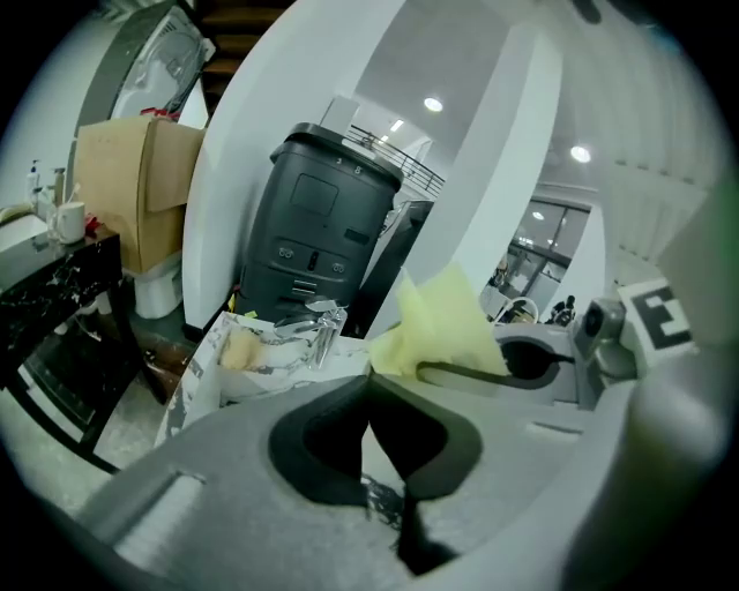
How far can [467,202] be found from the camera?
18.07 inches

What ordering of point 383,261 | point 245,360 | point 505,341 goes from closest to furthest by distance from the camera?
point 505,341, point 245,360, point 383,261

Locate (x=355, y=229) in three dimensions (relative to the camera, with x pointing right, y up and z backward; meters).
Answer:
(-0.057, 0.259, -0.705)

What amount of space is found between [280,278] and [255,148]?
58.0cm

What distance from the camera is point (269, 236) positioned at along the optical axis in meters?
0.611

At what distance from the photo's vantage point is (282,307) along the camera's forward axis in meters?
0.759

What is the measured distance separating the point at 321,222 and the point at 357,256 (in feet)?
0.720

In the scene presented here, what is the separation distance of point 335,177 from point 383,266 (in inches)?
25.48

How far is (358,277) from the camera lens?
0.858 meters

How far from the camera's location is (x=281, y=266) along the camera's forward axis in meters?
0.670

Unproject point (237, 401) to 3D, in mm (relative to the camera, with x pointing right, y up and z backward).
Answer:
(-299, -252, -302)

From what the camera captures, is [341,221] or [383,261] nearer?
[341,221]

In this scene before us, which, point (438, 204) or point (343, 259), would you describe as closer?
point (438, 204)

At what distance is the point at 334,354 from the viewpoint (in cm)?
41.3

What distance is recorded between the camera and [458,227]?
0.469m

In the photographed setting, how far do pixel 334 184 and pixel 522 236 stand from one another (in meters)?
6.784

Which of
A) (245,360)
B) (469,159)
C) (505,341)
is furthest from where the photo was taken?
(469,159)

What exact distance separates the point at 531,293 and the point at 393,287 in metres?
5.638

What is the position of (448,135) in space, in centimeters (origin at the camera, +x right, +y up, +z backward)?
(243.6, 474.3, -398.9)

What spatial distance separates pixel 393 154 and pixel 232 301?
245.46 inches

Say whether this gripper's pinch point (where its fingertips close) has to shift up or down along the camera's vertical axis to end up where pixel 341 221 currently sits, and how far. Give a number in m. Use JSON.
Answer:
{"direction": "up", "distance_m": 0.334}

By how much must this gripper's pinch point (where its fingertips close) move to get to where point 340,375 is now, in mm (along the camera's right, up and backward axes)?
(-72, -138, -257)

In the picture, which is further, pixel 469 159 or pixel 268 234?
pixel 268 234

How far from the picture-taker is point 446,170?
4.738 m

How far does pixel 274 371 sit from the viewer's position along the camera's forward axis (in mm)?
302

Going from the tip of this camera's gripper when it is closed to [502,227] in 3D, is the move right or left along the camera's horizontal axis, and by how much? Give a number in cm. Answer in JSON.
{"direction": "right", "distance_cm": 42.2}

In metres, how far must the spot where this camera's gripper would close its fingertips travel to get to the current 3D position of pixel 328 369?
0.303
